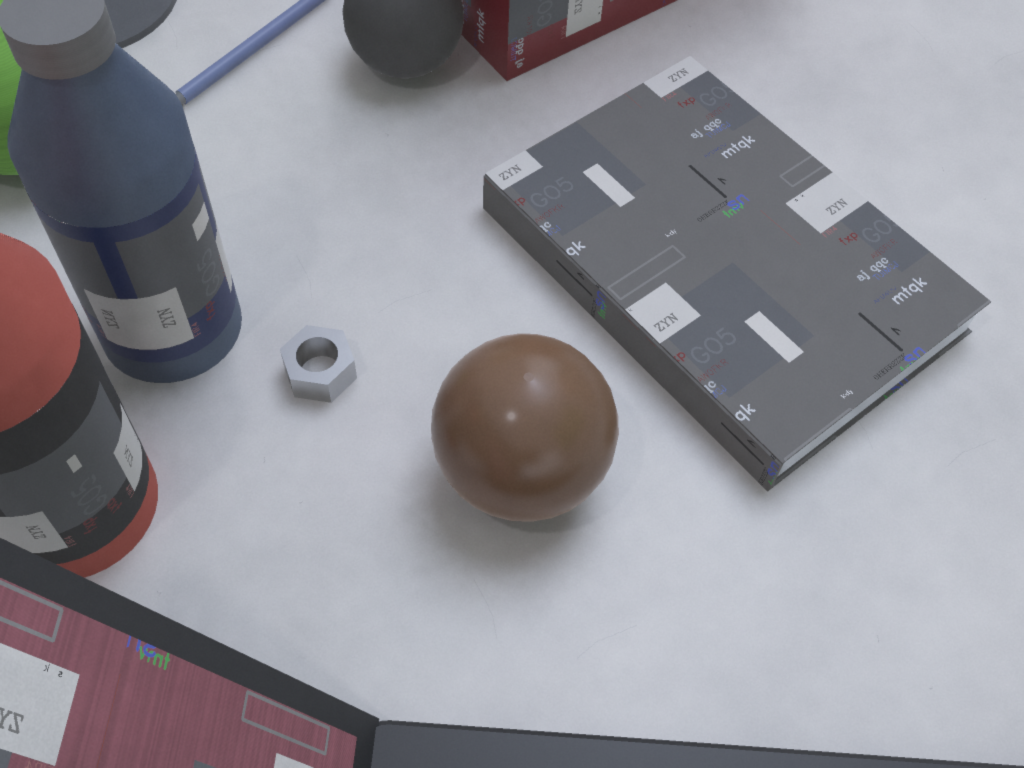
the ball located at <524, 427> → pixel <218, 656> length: 12.0 centimeters.
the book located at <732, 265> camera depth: 46.8 centimeters.
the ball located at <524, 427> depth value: 37.8 centimeters.
